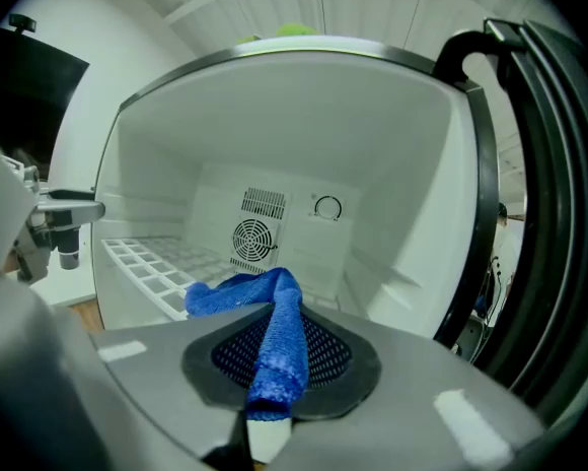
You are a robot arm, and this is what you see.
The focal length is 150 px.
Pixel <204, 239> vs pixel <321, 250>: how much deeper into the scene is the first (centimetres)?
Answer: 4.6 centimeters
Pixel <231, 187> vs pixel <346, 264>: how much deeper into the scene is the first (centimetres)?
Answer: 5.5 centimeters
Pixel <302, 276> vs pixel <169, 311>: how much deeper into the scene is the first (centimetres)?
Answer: 18.0 centimeters
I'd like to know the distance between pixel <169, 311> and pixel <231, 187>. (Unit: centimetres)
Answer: 26.1 centimeters
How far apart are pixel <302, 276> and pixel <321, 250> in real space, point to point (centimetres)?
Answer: 6.1 centimeters
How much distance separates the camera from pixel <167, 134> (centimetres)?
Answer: 16.6 centimeters
